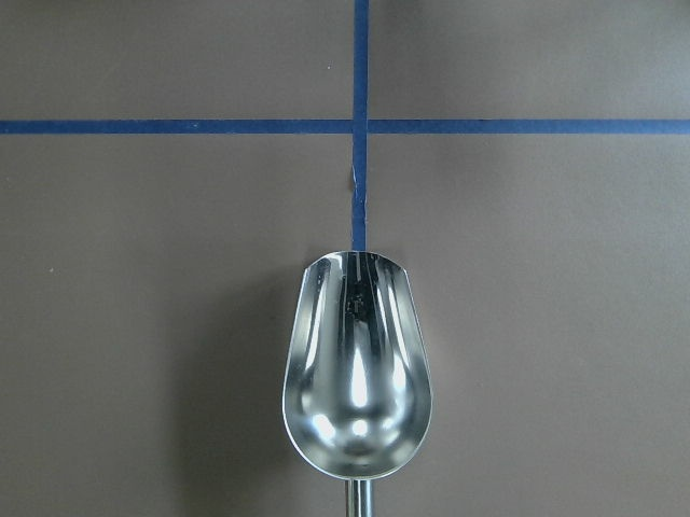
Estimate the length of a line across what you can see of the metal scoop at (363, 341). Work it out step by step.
True size: about 14.8 cm
Edge pixels: (348, 480), (373, 253)
Size in pixels = sqrt((373 - 348)^2 + (480 - 253)^2) = 228 px
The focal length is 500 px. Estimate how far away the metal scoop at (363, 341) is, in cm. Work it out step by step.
Depth = focal length * true size / size in pixels = 500 * 14.8 / 228 = 32.5 cm
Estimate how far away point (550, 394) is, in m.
0.36
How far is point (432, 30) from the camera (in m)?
0.35
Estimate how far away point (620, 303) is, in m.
0.35
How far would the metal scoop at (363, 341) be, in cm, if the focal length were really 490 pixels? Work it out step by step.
Depth = focal length * true size / size in pixels = 490 * 14.8 / 228 = 31.8 cm
